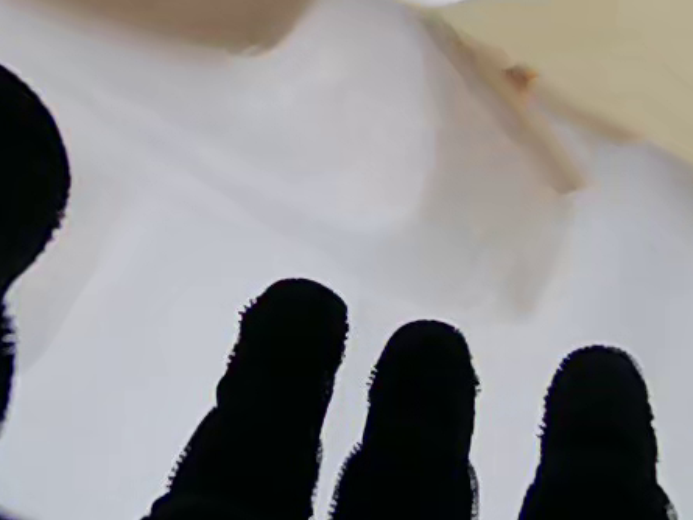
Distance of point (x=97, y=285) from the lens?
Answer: Maybe 48.4 centimeters.
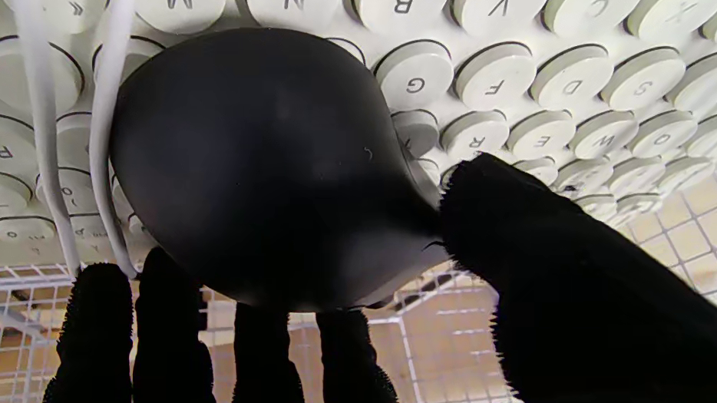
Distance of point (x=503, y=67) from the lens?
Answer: Maybe 9.3 centimeters.
